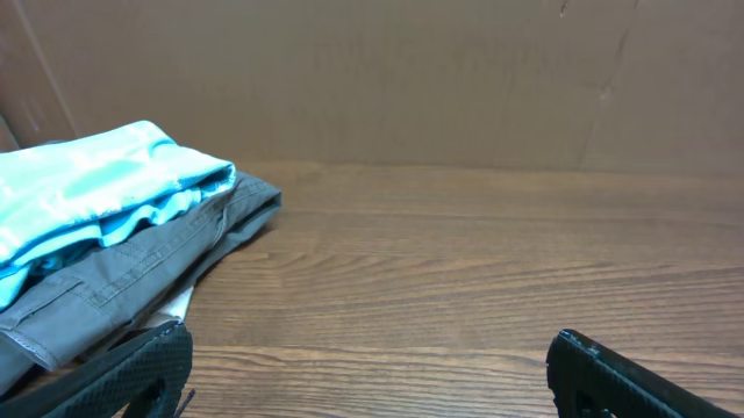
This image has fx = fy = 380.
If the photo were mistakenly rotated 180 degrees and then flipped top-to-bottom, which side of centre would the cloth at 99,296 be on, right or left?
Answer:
right
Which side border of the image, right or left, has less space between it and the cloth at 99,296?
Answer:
left
